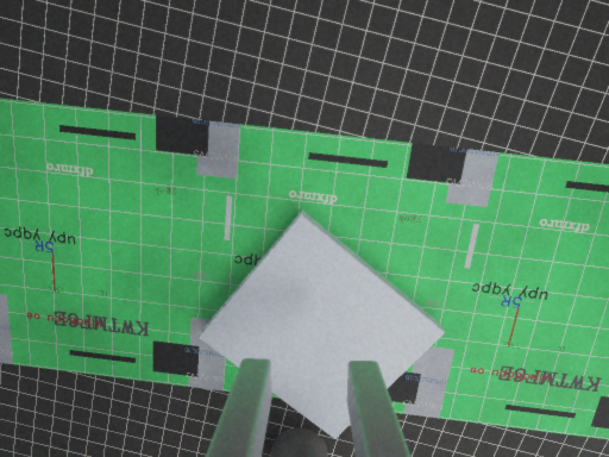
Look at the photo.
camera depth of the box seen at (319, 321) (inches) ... 10.1
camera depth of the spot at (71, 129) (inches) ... 10.0
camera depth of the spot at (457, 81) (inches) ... 9.3
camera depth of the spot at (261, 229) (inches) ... 10.4
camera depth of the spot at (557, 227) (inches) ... 10.0
